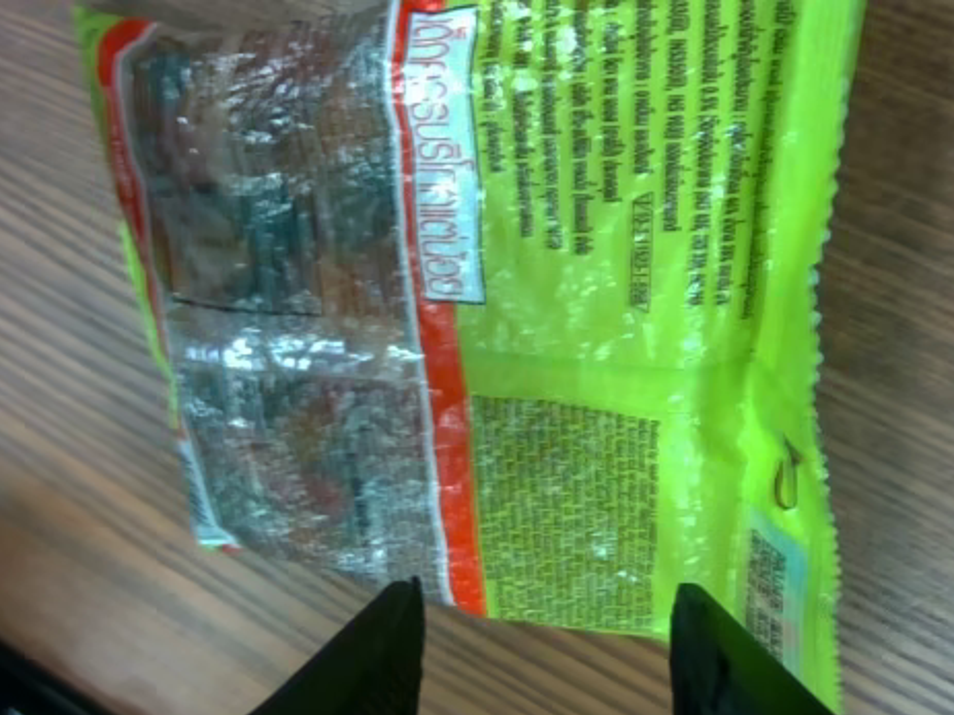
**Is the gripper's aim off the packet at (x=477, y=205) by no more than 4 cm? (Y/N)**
N

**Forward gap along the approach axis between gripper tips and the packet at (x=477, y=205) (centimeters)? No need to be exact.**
4 cm

